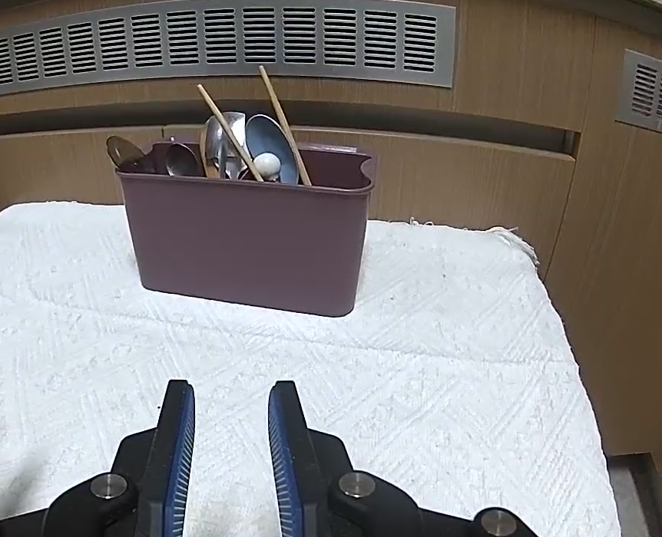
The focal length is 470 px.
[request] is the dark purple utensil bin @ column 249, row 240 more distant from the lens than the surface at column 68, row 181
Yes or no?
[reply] no
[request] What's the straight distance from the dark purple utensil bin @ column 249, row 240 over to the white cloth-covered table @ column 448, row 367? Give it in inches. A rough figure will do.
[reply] 7 in
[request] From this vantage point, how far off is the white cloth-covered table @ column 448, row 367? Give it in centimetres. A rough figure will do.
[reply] 32 cm
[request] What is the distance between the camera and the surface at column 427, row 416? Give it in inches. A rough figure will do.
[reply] 11 in
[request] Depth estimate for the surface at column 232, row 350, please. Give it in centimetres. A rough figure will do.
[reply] 32 cm
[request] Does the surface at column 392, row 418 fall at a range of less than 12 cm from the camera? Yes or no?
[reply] no
